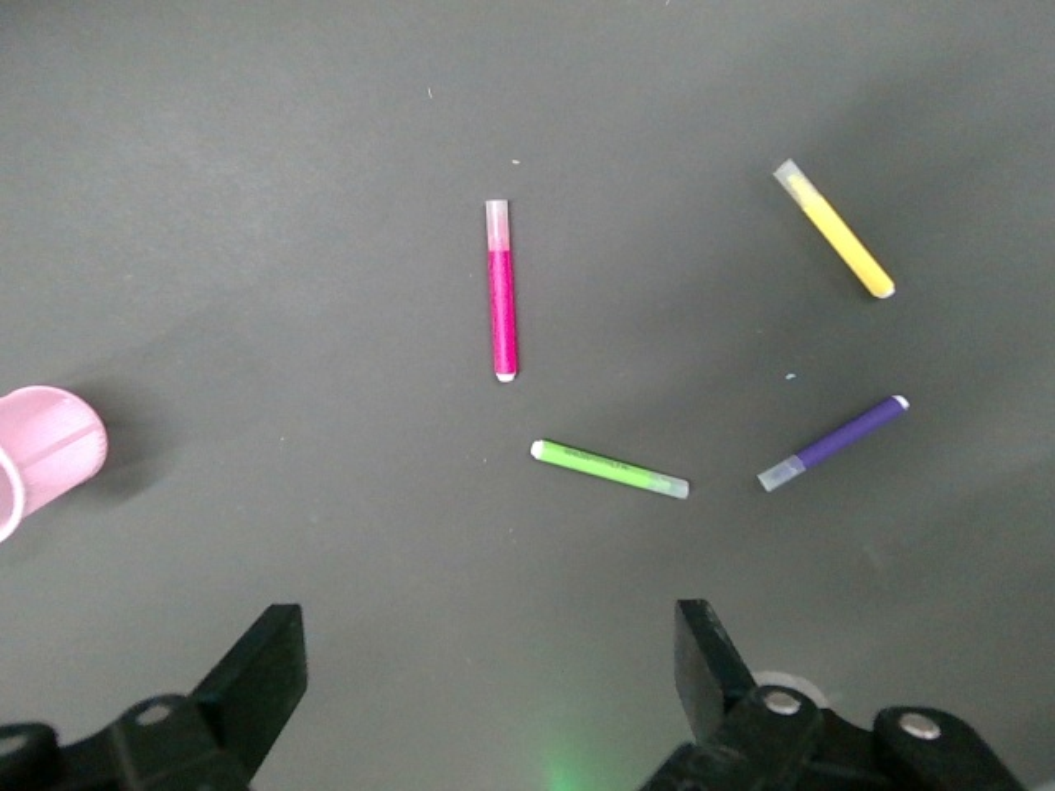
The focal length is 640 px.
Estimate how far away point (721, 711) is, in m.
0.115
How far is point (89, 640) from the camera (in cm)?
53.9
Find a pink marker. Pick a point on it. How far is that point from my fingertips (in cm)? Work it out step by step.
Where the fingertips would meet: at (492, 644), depth ≈ 16.4 cm
Pink marker: at (500, 259), depth ≈ 46.4 cm
Forward = object depth - fingertip depth = 46.4 - 16.4 = 30.0 cm
Right of the fingertips ≈ -1.3 cm
Down from the fingertips ≈ -16.6 cm
Straight-line distance = √(forward² + right² + down²) = √(30.0² + (-1.3)² + (-16.6)²) = 34.3 cm
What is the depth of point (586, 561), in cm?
54.4
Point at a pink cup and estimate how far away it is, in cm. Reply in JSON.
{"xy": [53, 435], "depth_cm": 43.9}
